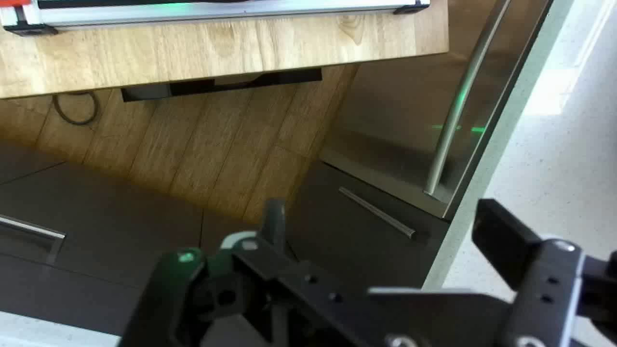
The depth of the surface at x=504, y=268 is 13.5 cm.
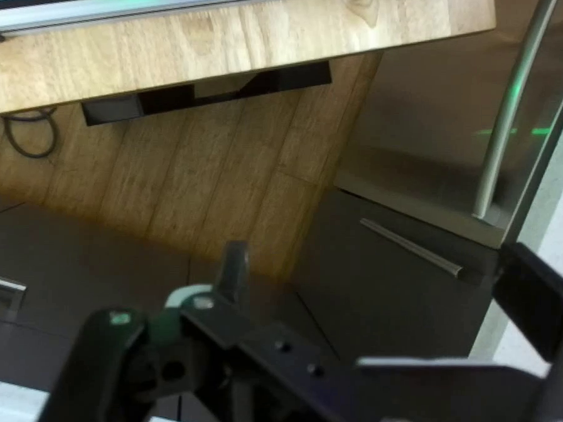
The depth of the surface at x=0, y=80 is 45.8 cm.
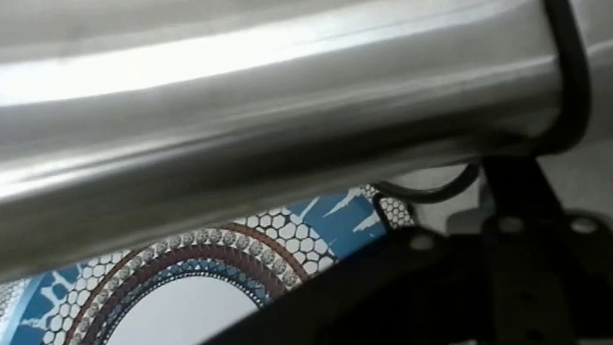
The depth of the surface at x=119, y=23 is 12.3 cm.
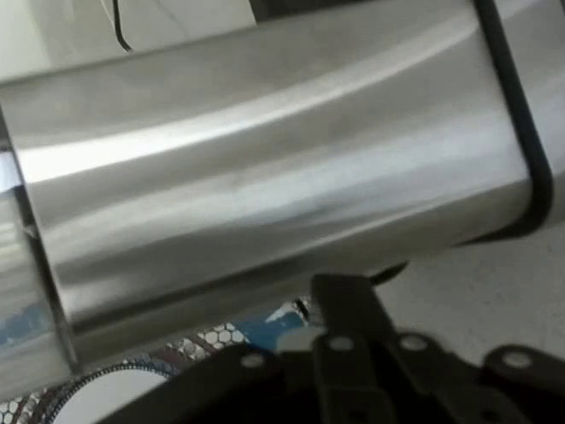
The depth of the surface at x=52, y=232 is 15.9 cm.
